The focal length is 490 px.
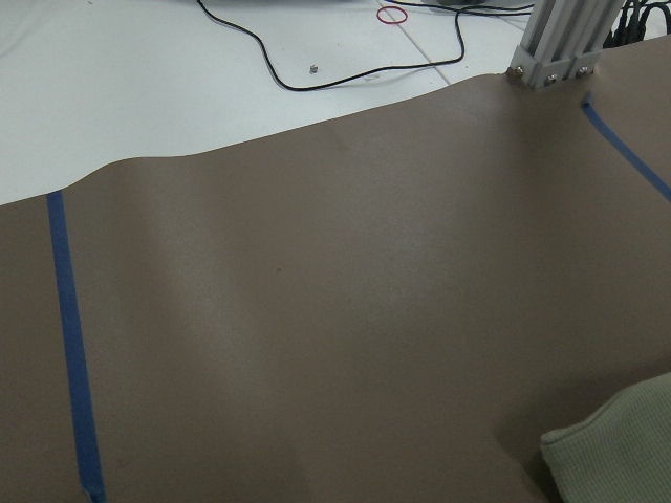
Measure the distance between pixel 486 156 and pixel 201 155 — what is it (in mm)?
208

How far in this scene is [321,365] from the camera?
10.40 inches

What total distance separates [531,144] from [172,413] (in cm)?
30.6

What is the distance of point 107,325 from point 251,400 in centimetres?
9.4

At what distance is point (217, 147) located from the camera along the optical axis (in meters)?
0.51

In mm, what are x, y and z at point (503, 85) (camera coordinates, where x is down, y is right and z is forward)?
(-140, 139, 404)

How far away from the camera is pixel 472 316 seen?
283mm

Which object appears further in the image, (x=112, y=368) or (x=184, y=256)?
(x=184, y=256)

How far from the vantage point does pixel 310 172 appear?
13.59 inches

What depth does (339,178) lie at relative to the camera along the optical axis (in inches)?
13.46

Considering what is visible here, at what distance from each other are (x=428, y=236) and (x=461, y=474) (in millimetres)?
143

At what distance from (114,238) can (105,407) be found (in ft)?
0.36

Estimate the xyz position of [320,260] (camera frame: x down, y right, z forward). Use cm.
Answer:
(0.4, -1.0, 30.3)

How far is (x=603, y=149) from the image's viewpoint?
1.201 ft

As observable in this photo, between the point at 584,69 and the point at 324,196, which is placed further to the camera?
the point at 584,69

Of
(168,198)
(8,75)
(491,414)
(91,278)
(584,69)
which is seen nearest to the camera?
(491,414)

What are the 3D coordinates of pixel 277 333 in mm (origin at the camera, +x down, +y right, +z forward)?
(45, -33, 274)

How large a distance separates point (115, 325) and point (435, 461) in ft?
0.61

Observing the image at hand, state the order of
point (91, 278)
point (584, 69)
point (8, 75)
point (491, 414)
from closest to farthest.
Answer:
point (491, 414)
point (91, 278)
point (584, 69)
point (8, 75)

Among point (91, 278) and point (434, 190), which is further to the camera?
point (434, 190)

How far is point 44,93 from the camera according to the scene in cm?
54.6

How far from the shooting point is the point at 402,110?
1.262 ft

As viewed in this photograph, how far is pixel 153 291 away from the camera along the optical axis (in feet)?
0.94
